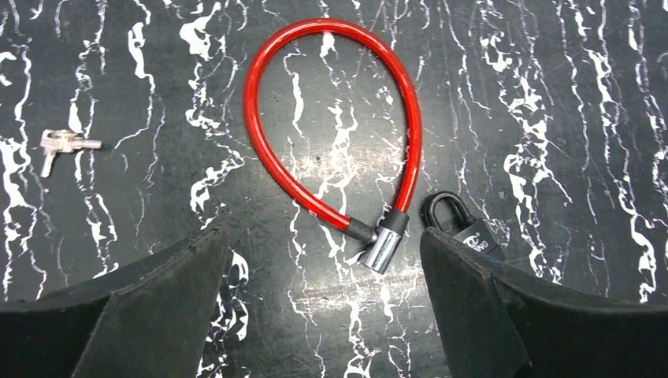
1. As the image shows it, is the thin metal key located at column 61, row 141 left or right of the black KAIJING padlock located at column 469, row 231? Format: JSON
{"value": "left"}
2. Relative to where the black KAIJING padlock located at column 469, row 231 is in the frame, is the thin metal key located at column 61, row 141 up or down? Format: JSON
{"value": "up"}
